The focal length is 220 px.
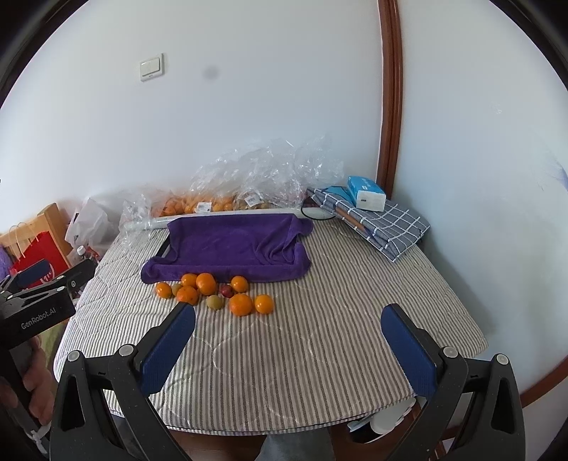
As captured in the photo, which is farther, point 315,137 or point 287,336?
point 315,137

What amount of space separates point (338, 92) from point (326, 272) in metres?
0.581

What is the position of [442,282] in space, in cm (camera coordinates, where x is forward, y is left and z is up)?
(40.7, -35.7, -9.4)

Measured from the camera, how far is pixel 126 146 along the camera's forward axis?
564 millimetres

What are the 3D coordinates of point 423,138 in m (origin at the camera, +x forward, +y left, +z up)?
(0.523, -0.415, 0.318)

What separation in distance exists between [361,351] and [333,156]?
0.631 meters

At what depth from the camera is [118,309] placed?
1.143 feet

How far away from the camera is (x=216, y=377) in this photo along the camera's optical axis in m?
0.264

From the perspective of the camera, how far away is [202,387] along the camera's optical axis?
0.815 feet

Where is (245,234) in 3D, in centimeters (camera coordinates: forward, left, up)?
(54.7, 10.7, 1.7)

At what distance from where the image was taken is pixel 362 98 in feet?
1.987

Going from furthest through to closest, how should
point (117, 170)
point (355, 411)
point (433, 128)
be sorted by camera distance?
point (117, 170), point (433, 128), point (355, 411)

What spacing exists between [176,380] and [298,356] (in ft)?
0.638

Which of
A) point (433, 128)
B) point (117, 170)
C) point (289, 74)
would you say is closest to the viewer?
point (433, 128)

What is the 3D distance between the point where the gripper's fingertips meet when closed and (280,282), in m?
0.303

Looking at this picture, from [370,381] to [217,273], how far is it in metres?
0.335

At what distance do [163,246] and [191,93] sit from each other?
48.0 cm

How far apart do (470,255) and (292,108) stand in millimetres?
669

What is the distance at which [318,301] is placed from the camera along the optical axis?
38.9 centimetres

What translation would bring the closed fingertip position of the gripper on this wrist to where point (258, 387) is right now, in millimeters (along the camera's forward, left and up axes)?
(127, 42, -169)

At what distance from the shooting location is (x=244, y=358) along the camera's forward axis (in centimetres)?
29.5

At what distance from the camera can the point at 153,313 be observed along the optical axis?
35.3 centimetres

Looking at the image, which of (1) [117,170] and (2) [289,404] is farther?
(1) [117,170]

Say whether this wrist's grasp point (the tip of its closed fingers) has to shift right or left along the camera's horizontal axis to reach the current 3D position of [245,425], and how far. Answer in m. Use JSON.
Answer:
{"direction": "left", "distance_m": 0.057}

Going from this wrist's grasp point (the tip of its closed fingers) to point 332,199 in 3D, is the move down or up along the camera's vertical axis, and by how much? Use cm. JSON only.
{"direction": "up", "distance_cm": 14.9}

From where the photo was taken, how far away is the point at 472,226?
0.397m

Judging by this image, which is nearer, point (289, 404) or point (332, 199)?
point (289, 404)
